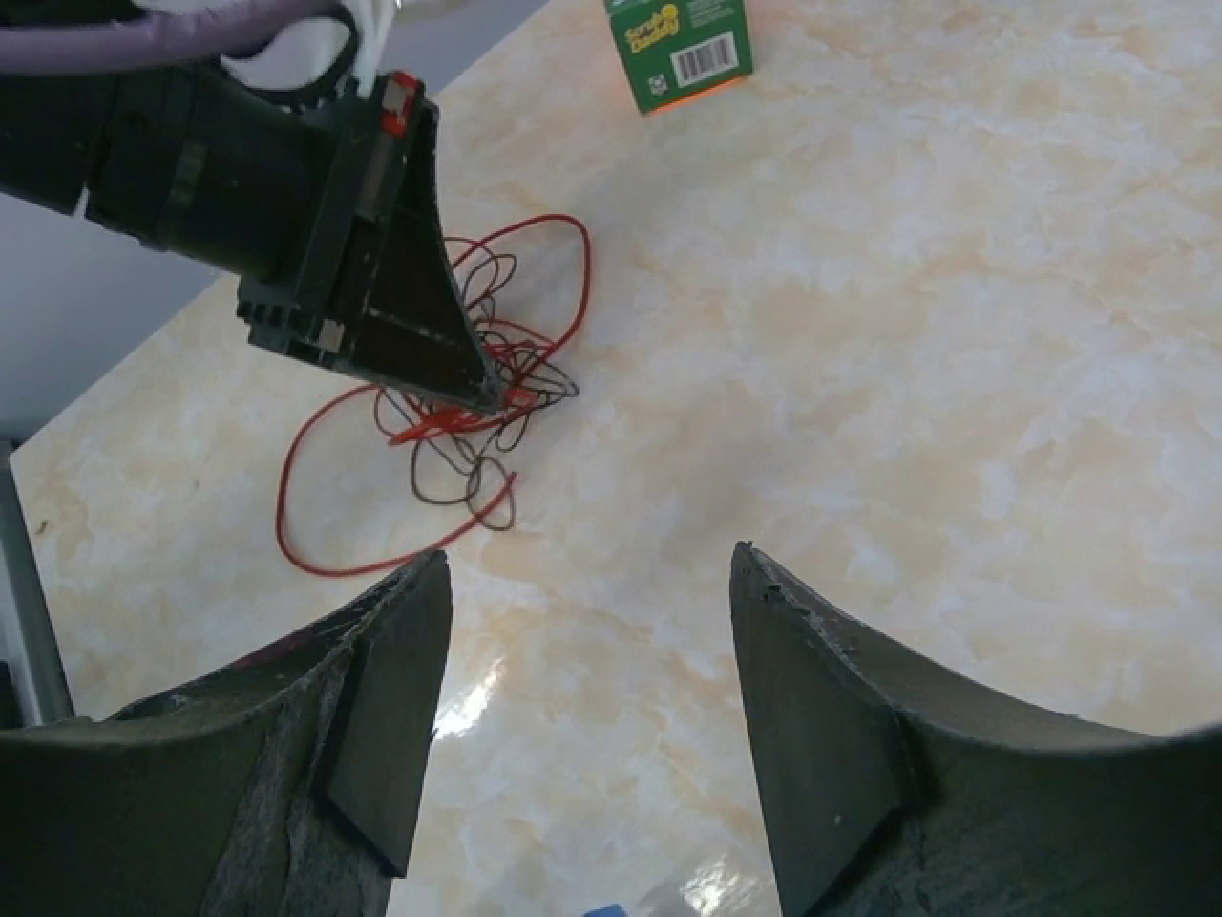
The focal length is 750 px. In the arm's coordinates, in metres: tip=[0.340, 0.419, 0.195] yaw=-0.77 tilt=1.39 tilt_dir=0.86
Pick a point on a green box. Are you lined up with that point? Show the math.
Green box: pixel (680, 46)
Spot straight below the gripper: (729, 720)
Offset right in the image ≈ 0.010 m (as if seen from straight overhead; perspective puts the point's pixel left of the landing spot)
Offset up in the image ≈ 0.351 m
Image right, in the arm's axes = (cos(yaw), sin(yaw)) = (cos(-0.77), sin(-0.77)) = (0.718, -0.696)
Image up, in the arm's axes = (-sin(yaw), cos(yaw)) = (0.696, 0.718)
Move = offset right × image right + offset up × image up = 0.010 × (0.718, -0.696) + 0.351 × (0.696, 0.718) = (0.251, 0.245) m
Target = tip + move = (0.340, 0.419) + (0.251, 0.245) = (0.591, 0.664) m
Length of the move = √(0.251² + 0.245²) = 0.351 m
Lined up (within 0.02 m)? 0.351 ≥ 0.02, so no
